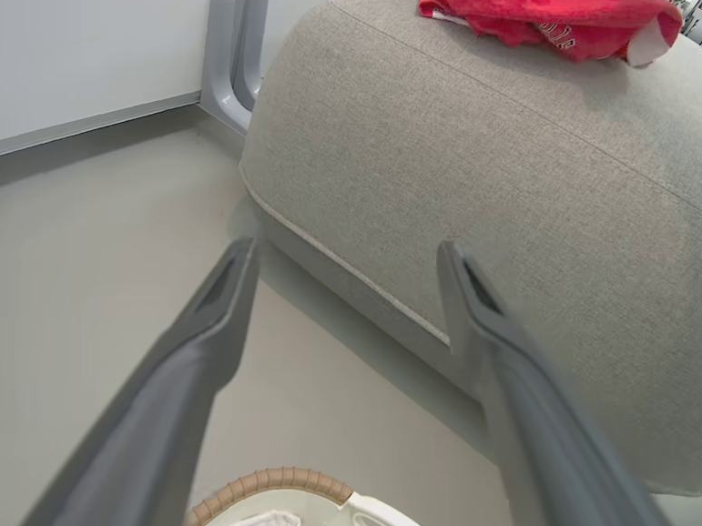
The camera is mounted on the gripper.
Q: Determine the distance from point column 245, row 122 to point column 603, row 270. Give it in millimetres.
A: The distance is about 527 mm.
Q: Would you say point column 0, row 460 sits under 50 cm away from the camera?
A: Yes
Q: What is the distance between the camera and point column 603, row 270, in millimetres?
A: 328 mm, roughly.
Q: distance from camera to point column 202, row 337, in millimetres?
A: Estimated at 76 mm.
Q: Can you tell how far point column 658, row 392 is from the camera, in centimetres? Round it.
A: Somewhere near 35 cm.
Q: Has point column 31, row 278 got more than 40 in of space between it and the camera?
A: No
